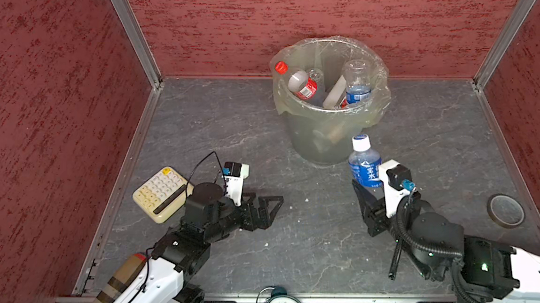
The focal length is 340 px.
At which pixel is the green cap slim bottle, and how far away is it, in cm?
(336, 91), 95.0 cm
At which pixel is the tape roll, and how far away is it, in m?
(504, 208), 0.931 m
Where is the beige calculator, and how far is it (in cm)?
(161, 196), 92.4 cm
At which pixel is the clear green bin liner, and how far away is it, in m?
(334, 77), 0.967 m
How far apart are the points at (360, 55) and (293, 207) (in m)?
0.454
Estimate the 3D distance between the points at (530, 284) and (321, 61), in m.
0.688
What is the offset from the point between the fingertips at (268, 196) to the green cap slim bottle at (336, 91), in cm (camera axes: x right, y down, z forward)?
17.7, -26.3, 12.8
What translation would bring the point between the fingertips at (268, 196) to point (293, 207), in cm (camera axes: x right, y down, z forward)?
5.8, 5.6, 11.1
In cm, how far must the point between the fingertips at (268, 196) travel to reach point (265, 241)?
13.8
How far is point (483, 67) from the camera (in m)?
1.204
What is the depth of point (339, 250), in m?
0.860
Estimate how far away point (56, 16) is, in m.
0.780
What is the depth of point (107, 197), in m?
0.997
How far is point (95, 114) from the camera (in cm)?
91.7
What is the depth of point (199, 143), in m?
1.067
